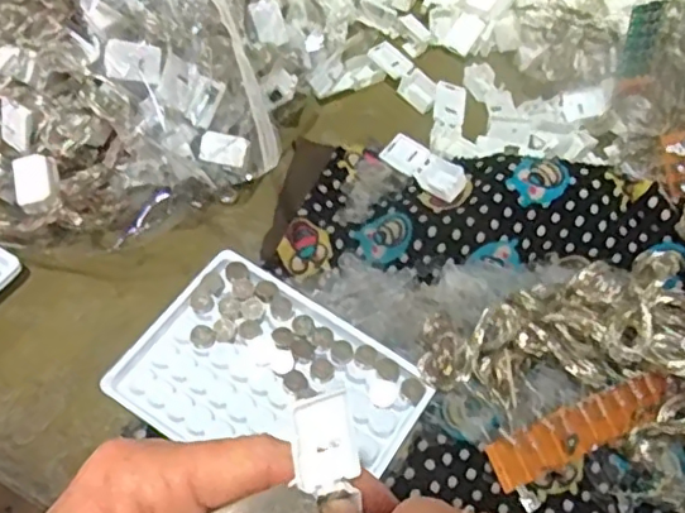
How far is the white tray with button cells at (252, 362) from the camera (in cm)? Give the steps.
Endpoints: (158, 318), (389, 463)
Actual size ≈ 13.1 cm
Size in pixels = √((389 − 158)² + (463 − 318)²) = 273 px
Focal length ≈ 720 px
Depth = focal length × actual size ÷ size in pixels = 720 × 13.1 ÷ 273 = 34.5 cm
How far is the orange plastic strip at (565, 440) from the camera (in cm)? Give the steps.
Endpoints: (494, 471), (668, 384)
Actual size ≈ 9.1 cm
Size in pixels = √((668 − 494)² + (471 − 384)²) = 195 px
Depth = focal length × actual size ÷ size in pixels = 720 × 9.1 ÷ 195 = 33.6 cm
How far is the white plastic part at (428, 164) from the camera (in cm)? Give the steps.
Endpoints: (385, 145), (463, 189)
Actual size ≈ 5.2 cm
Size in pixels = √((463 − 385)² + (189 − 145)²) = 90 px
Depth = focal length × actual size ÷ size in pixels = 720 × 5.2 ÷ 90 = 41.6 cm
